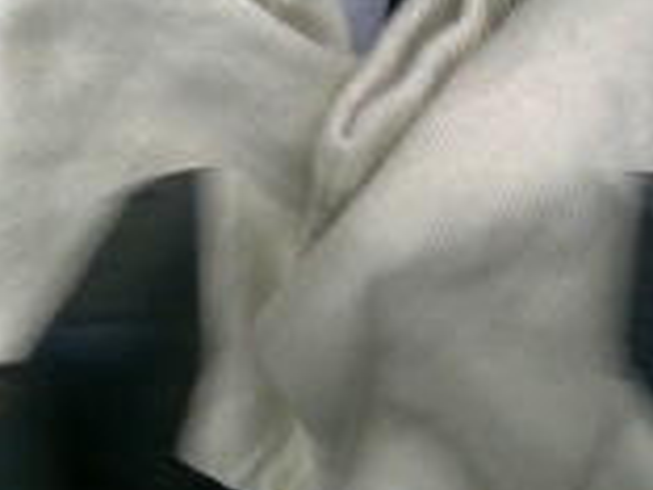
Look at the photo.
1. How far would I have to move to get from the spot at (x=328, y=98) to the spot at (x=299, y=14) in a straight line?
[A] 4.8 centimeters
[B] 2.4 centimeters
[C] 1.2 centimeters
C
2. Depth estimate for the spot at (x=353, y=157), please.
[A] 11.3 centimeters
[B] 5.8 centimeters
A
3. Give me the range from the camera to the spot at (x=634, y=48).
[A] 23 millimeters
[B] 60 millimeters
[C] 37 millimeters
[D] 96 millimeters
D
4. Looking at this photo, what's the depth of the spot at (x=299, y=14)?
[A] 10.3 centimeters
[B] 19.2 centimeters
A
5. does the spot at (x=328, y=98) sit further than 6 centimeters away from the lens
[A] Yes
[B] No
A
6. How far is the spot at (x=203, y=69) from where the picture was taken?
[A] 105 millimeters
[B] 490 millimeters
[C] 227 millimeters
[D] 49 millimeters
A
